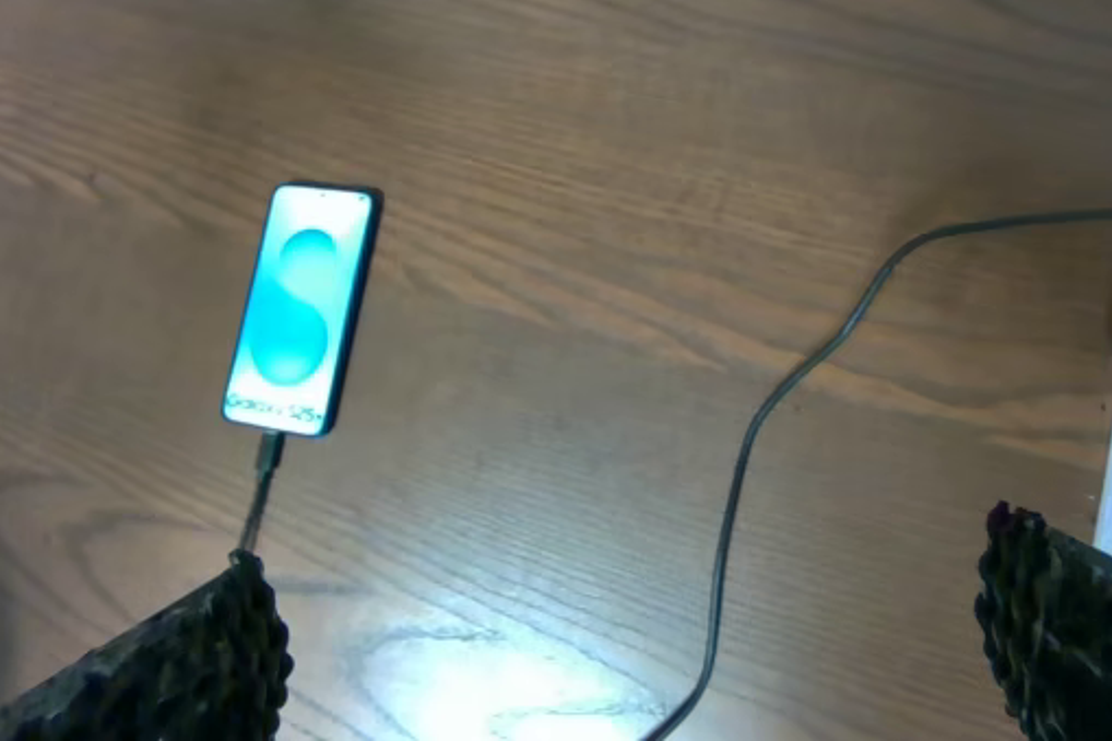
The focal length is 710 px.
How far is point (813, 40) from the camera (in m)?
0.426
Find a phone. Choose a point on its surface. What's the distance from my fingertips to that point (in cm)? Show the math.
Where the fingertips would meet: pixel (603, 604), depth ≈ 9.5 cm
Phone: pixel (322, 217), depth ≈ 45.2 cm
Forward = object depth − fingertip depth = 45.2 − 9.5 = 35.7 cm
Right of the fingertips ≈ -18.0 cm
Down from the fingertips ≈ -11.6 cm
Straight-line distance = √(forward² + right² + down²) = √(35.7² + (-18.0)² + (-11.6)²) = 41.6 cm
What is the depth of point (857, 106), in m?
0.415
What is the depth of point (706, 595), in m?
0.384
